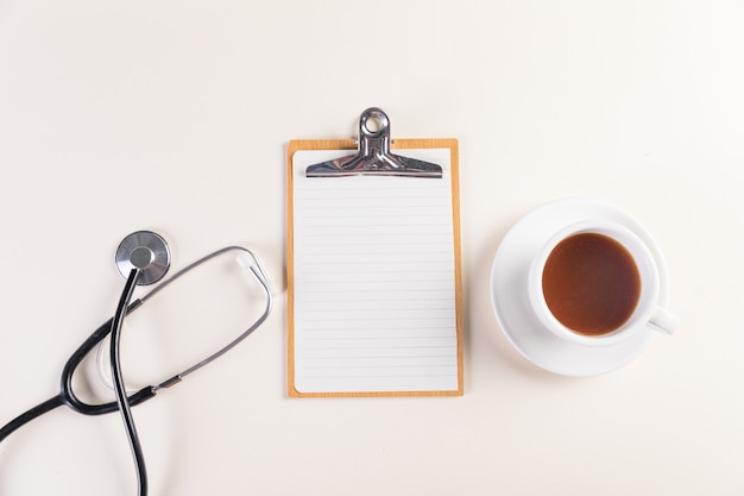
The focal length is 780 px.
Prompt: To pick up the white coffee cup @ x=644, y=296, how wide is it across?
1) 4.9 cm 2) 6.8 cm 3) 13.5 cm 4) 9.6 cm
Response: 4) 9.6 cm

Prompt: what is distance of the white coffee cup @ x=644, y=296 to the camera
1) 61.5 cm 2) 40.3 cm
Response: 1) 61.5 cm

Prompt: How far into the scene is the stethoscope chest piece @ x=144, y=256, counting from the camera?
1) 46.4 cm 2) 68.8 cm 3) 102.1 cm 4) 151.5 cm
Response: 2) 68.8 cm

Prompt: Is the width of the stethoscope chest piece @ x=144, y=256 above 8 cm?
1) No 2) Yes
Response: 1) No

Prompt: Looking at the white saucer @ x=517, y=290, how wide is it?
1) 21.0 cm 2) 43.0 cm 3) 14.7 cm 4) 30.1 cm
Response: 3) 14.7 cm

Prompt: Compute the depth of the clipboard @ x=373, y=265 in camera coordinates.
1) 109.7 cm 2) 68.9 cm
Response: 2) 68.9 cm

